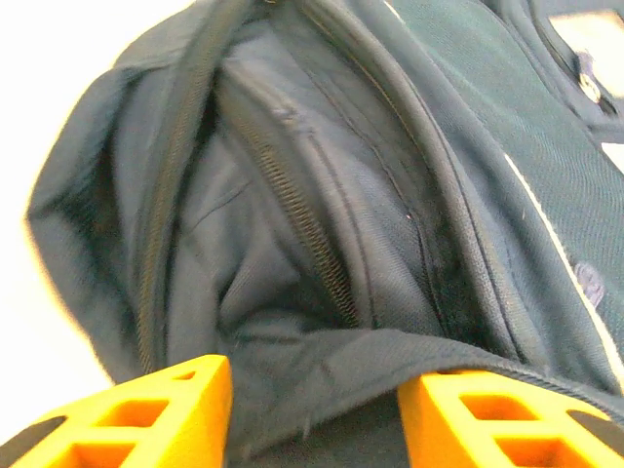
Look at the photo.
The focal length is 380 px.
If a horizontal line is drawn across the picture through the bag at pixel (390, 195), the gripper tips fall below it.
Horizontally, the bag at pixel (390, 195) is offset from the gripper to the right.
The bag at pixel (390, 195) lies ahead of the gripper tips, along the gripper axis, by 25 millimeters.
